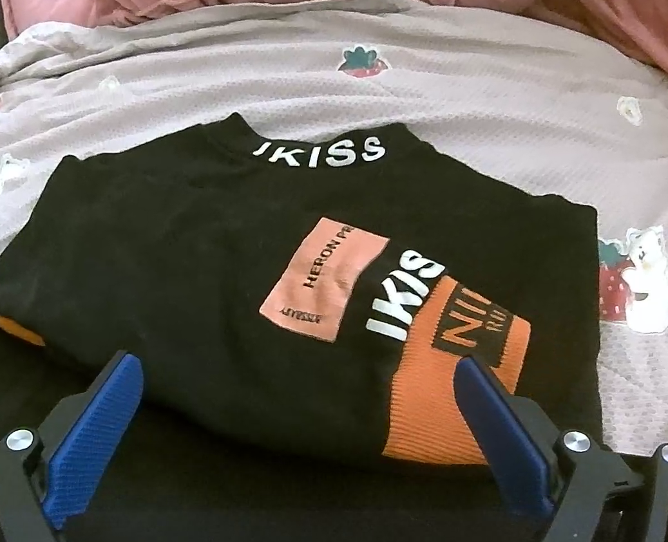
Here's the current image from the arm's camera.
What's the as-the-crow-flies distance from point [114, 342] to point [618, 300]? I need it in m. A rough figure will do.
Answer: Approximately 0.27 meters
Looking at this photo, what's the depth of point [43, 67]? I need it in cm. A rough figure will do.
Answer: Approximately 43 centimeters
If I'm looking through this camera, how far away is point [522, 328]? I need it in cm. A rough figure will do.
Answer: Approximately 16 centimeters
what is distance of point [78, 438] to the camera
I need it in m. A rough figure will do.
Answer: Approximately 0.07 meters
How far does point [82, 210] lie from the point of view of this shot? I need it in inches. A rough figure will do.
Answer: Approximately 9 inches
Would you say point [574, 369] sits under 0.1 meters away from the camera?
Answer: Nope
